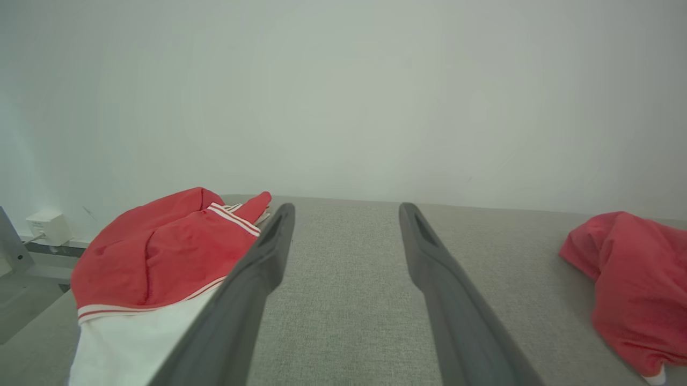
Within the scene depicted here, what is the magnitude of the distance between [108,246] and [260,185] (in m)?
0.433

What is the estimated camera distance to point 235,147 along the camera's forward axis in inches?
24.40

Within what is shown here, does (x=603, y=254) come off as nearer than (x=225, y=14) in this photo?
Yes

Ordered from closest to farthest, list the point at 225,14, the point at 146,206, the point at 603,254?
the point at 603,254 → the point at 146,206 → the point at 225,14

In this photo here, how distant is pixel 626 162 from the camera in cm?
58.3

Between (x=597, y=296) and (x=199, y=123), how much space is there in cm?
74.3

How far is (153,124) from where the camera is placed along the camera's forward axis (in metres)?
0.609

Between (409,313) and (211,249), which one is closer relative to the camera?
(409,313)

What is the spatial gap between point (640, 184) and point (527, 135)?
1.081ft

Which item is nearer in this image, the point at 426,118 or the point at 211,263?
the point at 211,263

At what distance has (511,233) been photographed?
0.382 metres

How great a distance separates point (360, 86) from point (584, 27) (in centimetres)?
45.4

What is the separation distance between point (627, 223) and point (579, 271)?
0.294ft

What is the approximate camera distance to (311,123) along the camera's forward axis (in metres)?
0.587

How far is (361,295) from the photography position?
0.263 meters

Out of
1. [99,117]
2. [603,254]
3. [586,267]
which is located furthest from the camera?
[99,117]

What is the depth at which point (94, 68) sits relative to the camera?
1.846 ft

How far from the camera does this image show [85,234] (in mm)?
765

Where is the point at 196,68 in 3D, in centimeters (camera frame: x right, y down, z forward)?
(-32.9, -30.1, 55.3)

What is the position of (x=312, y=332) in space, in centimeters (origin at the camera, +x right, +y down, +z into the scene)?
(-3.0, 11.2, 22.8)

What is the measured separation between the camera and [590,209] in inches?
24.95

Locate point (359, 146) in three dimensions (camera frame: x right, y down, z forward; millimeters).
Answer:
(30, -137, 603)

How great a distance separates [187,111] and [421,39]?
1.766ft
